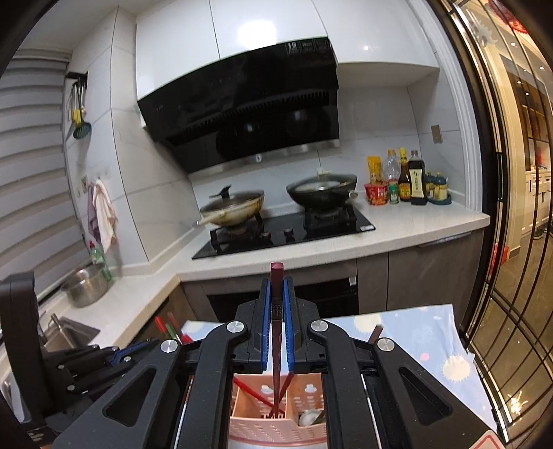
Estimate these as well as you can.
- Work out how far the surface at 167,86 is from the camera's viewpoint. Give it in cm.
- Around 69.1 cm
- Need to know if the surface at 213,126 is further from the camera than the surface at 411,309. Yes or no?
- Yes
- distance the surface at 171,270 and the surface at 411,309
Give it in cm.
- Around 85.7 cm
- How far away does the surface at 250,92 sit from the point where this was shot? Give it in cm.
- Around 74.1 cm
